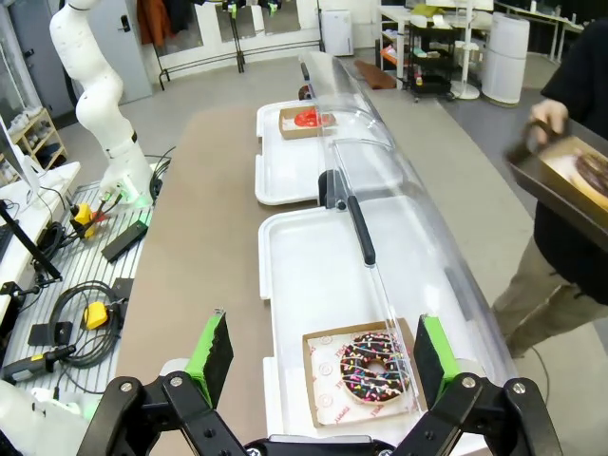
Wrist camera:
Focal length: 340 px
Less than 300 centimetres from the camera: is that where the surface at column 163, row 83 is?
No.
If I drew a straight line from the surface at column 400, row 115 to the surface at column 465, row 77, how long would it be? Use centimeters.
About 91 centimetres apart.
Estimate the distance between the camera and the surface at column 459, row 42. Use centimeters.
Around 263 centimetres.
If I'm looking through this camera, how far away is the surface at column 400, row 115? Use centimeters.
Close to 265 centimetres.
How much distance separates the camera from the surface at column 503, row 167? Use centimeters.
209 centimetres from the camera.
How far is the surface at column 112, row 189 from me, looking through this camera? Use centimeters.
About 95 centimetres.
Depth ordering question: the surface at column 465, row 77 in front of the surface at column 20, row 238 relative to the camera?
No.
